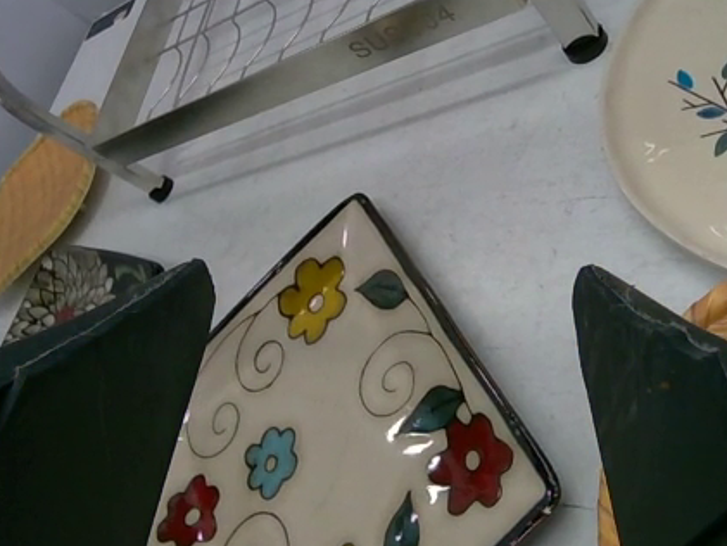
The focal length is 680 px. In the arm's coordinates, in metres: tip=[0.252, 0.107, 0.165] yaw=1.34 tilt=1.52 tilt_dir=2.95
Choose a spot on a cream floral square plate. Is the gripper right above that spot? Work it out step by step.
Cream floral square plate: pixel (356, 470)
Spot straight below the gripper: (635, 439)
Gap right in the picture ≈ -0.132 m
Gap up in the picture ≈ 0.008 m (as if seen from straight overhead; perspective puts the point's pixel below the landing spot)
Picture right, in the arm's axes = (cos(yaw), sin(yaw)) = (cos(1.34), sin(1.34)) = (0.229, 0.973)
Picture up, in the arm's axes = (-sin(yaw), cos(yaw)) = (-0.973, 0.229)
Move = gap right * picture right + gap up * picture up = -0.132 * (0.229, 0.973) + 0.008 * (-0.973, 0.229) = (-0.038, -0.127) m
Target = tip + move = (0.252, 0.107) + (-0.038, -0.127) = (0.214, -0.020) m
Distance to move = sqrt((-0.038)^2 + (-0.127)^2) = 0.133 m
Lined up (within 0.02 m)? 0.133 >= 0.02, so no
